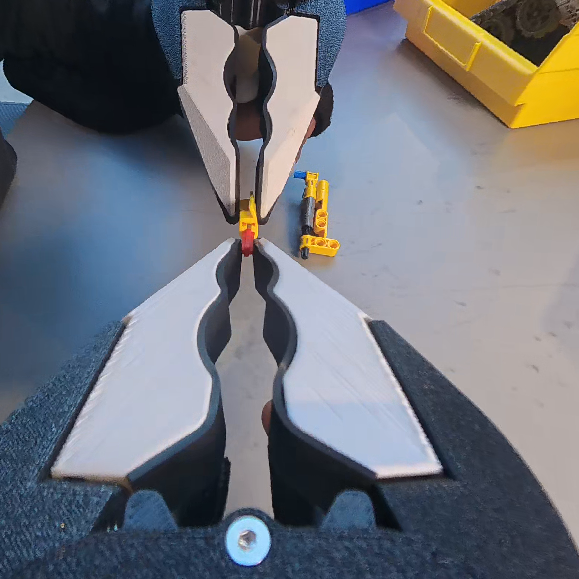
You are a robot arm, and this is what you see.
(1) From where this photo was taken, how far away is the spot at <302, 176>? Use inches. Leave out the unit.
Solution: 10.7
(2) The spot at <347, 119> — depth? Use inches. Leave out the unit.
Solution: 13.7
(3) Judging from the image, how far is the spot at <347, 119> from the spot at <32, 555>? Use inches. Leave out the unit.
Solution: 14.1
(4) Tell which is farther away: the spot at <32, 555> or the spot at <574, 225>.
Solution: spot at <574, 225>
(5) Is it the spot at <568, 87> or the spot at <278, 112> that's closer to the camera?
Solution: spot at <278, 112>
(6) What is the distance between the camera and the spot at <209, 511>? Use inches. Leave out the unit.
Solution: 6.4
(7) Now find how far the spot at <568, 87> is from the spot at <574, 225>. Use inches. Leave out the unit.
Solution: 4.8
